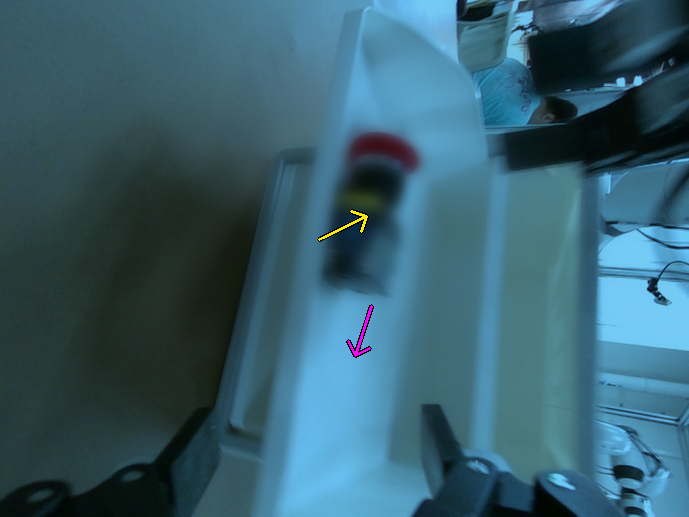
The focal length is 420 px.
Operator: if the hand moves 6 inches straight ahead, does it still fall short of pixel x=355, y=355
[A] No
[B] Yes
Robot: A
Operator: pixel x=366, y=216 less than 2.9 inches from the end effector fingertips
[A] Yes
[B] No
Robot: B
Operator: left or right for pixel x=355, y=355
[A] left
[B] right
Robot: B
